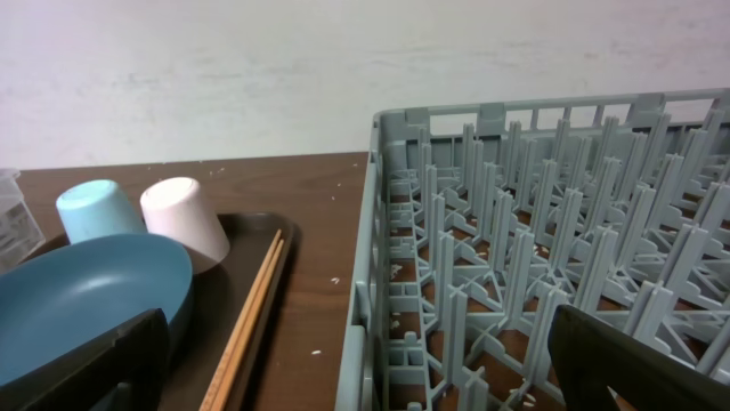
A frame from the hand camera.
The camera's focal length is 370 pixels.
What is the depth gap between the gripper fingertips and the light-blue bowl at pixel column 110, row 277, along the approach direction only?
Answer: 9 inches
Looking at the image, how far left or right of the fingertips is the light-blue bowl at pixel column 110, row 277?
Answer: Left by 10 inches
